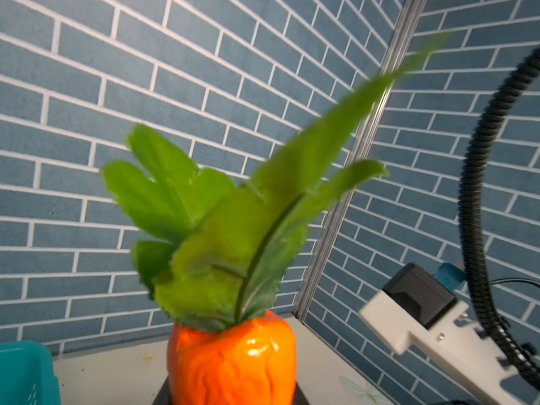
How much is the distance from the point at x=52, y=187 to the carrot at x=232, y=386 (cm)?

42.1 cm

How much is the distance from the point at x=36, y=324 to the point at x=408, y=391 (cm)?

78.8 cm

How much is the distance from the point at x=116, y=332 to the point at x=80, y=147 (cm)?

33.4 cm

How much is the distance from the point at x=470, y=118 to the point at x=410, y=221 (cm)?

23.2 cm

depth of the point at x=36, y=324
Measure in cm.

38.5 cm

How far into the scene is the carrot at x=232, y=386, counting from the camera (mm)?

62 mm

